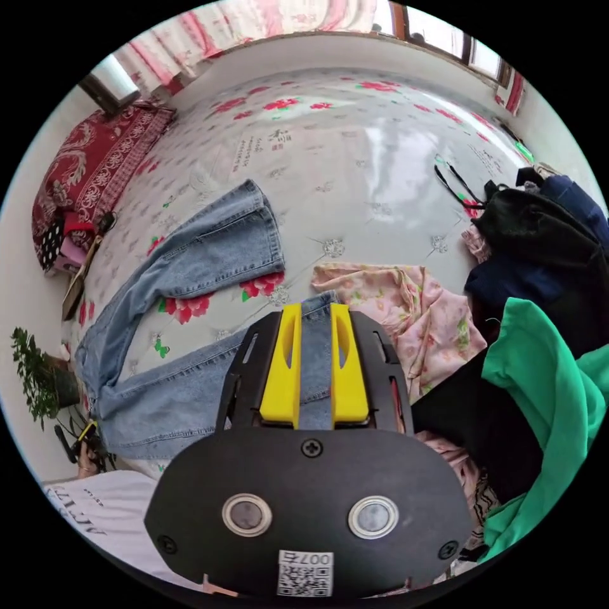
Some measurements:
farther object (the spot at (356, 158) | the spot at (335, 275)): spot at (356, 158)
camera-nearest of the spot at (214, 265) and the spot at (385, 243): spot at (385, 243)
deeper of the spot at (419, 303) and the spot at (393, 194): spot at (393, 194)
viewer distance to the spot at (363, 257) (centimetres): 37.4
